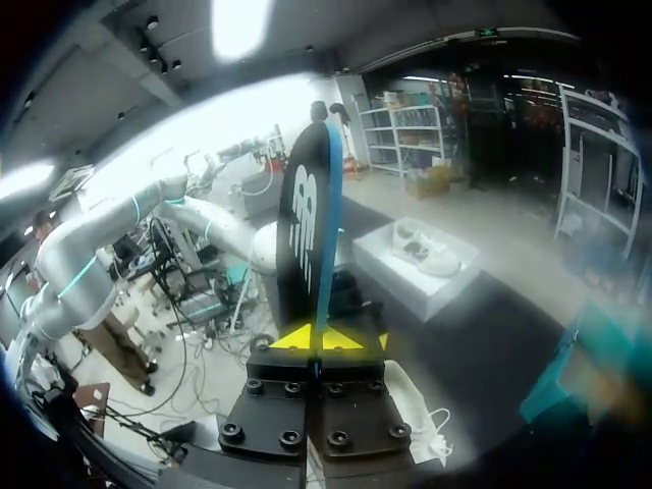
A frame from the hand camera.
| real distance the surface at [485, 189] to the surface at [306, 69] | 439 centimetres |
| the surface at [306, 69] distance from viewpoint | 358 centimetres |
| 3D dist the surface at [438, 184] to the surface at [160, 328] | 427 centimetres |
